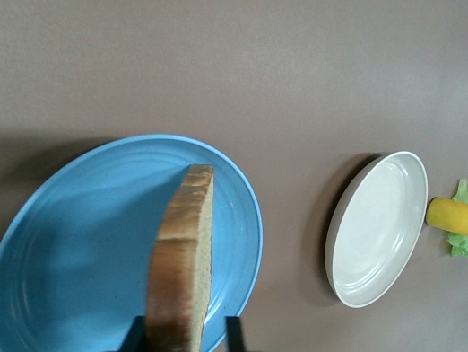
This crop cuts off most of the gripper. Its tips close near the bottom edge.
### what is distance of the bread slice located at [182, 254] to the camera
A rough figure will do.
Approximately 124 mm

